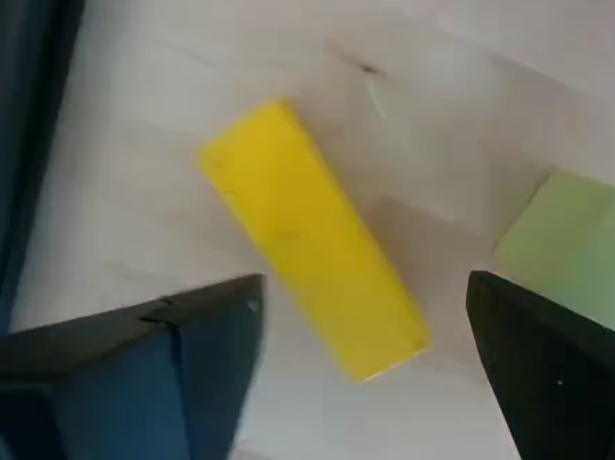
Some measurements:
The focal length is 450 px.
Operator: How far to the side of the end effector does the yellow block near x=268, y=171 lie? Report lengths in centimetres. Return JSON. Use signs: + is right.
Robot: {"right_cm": -2.4}
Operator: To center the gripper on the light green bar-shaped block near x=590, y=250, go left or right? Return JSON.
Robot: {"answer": "right"}
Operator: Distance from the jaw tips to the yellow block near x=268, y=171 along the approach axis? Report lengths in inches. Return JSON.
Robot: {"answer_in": 0.4}
